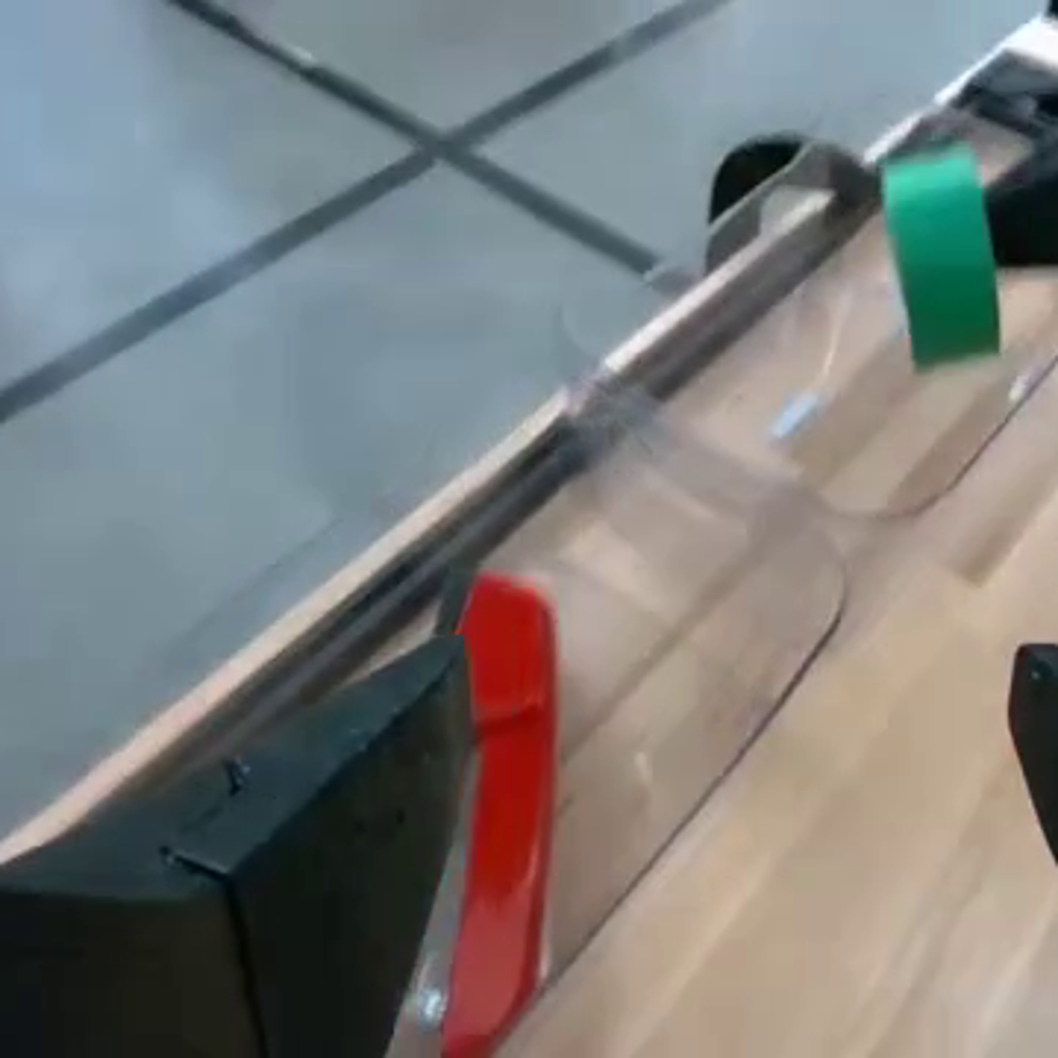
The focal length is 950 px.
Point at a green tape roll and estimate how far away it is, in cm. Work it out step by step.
Pixel: (930, 186)
Edge pixels: (923, 156), (964, 357)
Apparent span = √((964 − 923)² + (357 − 156)²) = 205 px
Real span ≈ 5.8 cm
Depth = focal length × real span / apparent span = 950 × 5.8 / 205 = 26.9 cm
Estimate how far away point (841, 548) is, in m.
0.45
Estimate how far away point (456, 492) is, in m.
0.44
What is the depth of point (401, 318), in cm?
178.8
